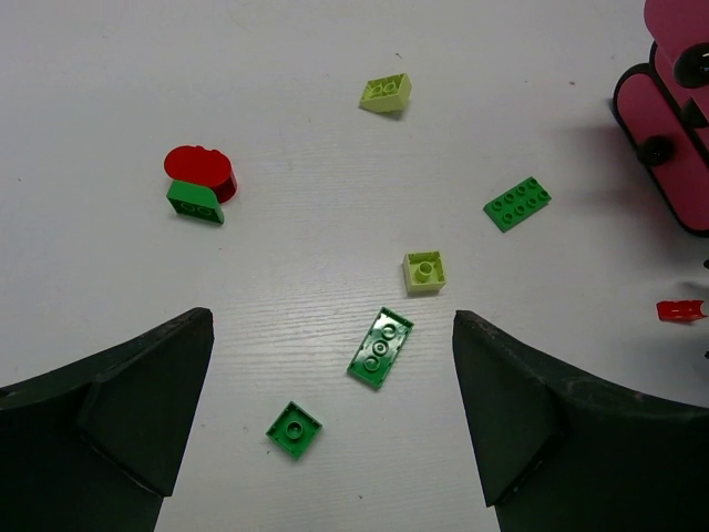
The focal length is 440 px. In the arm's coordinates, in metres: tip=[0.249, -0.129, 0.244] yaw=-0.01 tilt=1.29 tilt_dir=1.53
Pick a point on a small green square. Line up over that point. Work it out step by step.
Small green square: at (294, 431)
Going straight down, the gripper lands at: (315, 400)
Error right in the image ≈ -0.017 m
Error up in the image ≈ -0.026 m
Image right, in the arm's axes = (cos(yaw), sin(yaw)) = (cos(-0.01), sin(-0.01)) = (1.000, -0.010)
Image up, in the arm's axes = (-sin(yaw), cos(yaw)) = (0.010, 1.000)
Move = error right · image right + error up · image up = -0.017 · (1.000, -0.010) + (-0.026) · (0.010, 1.000) = (-0.017, -0.026) m
Goal = tip + move = (0.249, -0.129) + (-0.017, -0.026) = (0.232, -0.155) m
Length of the move = √((-0.017)² + (-0.026)²) = 0.031 m
Lined up before moving (within 0.02 m)? 0.031 ≥ 0.02, so no
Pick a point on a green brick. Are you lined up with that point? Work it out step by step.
Green brick: at (384, 338)
Going straight down, the gripper lands at: (315, 400)
Error right in the image ≈ 0.058 m
Error up in the image ≈ 0.052 m
Image right, in the arm's axes = (cos(yaw), sin(yaw)) = (cos(-0.01), sin(-0.01)) = (1.000, -0.010)
Image up, in the arm's axes = (-sin(yaw), cos(yaw)) = (0.010, 1.000)
Move = error right · image right + error up · image up = 0.058 · (1.000, -0.010) + 0.052 · (0.010, 1.000) = (0.059, 0.051) m
Goal = tip + move = (0.249, -0.129) + (0.059, 0.051) = (0.308, -0.078) m
Length of the move = √(0.059² + 0.051²) = 0.078 m
Lined up (within 0.02 m)? 0.078 ≥ 0.02, so no
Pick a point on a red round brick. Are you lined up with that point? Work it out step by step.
Red round brick: at (195, 165)
Going straight down, the gripper lands at: (315, 400)
Error right in the image ≈ -0.119 m
Error up in the image ≈ 0.204 m
Image right, in the arm's axes = (cos(yaw), sin(yaw)) = (cos(-0.01), sin(-0.01)) = (1.000, -0.010)
Image up, in the arm's axes = (-sin(yaw), cos(yaw)) = (0.010, 1.000)
Move = error right · image right + error up · image up = -0.119 · (1.000, -0.010) + 0.204 · (0.010, 1.000) = (-0.117, 0.205) m
Goal = tip + move = (0.249, -0.129) + (-0.117, 0.205) = (0.132, 0.076) m
Length of the move = √((-0.117)² + 0.205²) = 0.236 m
Lined up (within 0.02 m)? 0.236 ≥ 0.02, so no
